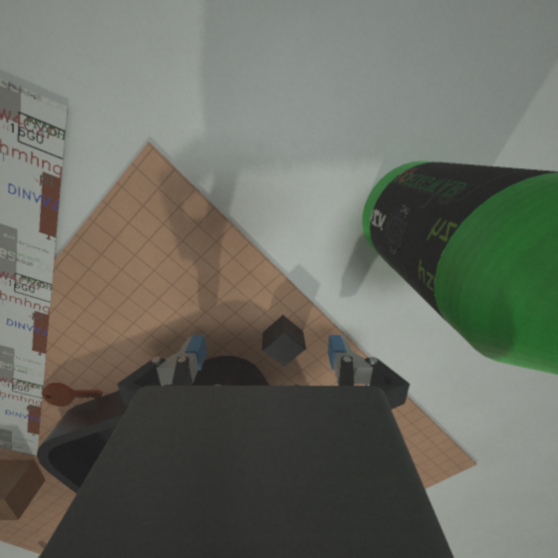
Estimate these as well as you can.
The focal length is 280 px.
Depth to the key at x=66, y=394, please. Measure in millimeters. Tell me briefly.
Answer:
The key at x=66, y=394 appears at a camera distance of 218mm.
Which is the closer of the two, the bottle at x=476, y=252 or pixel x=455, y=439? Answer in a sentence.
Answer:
Out of the bottle at x=476, y=252 and pixel x=455, y=439, closest to the camera is the bottle at x=476, y=252.
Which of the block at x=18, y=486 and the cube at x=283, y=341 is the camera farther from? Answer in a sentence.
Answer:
Between the block at x=18, y=486 and the cube at x=283, y=341, the more distant from the lens is the block.
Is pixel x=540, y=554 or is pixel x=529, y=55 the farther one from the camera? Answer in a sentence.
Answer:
Comparing pixel x=529, y=55 and pixel x=540, y=554, the more distant object is pixel x=540, y=554.
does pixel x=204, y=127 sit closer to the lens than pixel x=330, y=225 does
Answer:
Yes
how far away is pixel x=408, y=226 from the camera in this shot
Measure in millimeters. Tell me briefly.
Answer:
Pixel x=408, y=226 sits 114mm from the camera.
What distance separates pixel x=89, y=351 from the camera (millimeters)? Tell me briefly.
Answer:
Looking through the camera, pixel x=89, y=351 is about 206mm away.
